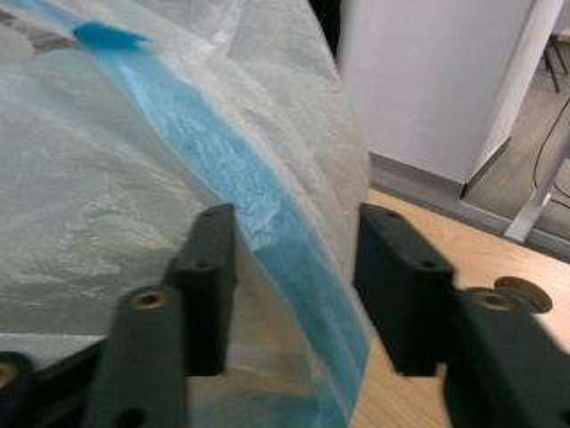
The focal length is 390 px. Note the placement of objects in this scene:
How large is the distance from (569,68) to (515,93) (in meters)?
2.809

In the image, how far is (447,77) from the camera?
1.633 meters

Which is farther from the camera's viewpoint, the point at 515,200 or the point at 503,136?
the point at 503,136

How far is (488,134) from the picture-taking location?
1.749 meters

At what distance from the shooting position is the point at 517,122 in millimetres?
2696

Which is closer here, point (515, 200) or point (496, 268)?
point (496, 268)

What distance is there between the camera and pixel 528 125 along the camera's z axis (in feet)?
8.668

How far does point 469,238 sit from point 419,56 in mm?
1424

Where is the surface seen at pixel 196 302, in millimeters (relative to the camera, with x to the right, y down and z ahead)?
(-16, 16, 70)

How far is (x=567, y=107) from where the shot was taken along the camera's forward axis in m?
2.907

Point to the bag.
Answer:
[47, 188]

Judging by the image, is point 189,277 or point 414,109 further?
point 414,109

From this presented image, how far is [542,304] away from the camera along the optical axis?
38.3 centimetres

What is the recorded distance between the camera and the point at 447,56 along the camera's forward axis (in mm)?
1598

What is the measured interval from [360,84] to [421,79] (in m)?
0.279

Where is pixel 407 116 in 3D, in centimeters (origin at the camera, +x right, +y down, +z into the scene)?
(55.2, -44.2, 179.4)

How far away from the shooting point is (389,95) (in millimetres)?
1801

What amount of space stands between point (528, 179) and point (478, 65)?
75.7 centimetres

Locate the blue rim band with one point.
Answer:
(278, 232)
